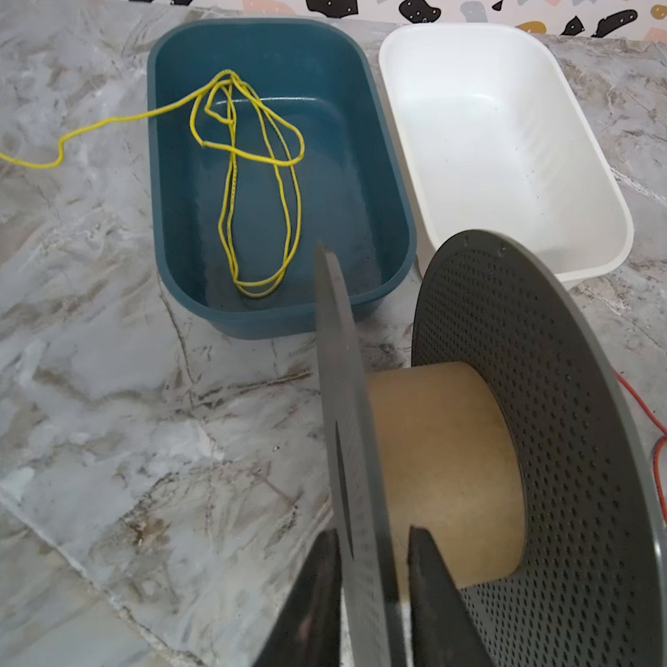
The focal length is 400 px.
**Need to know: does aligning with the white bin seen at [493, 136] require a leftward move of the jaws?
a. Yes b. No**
b.

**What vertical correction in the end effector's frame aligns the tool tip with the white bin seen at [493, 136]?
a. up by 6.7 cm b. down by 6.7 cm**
a.

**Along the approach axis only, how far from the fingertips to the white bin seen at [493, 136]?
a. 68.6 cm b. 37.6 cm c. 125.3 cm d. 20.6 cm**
b.

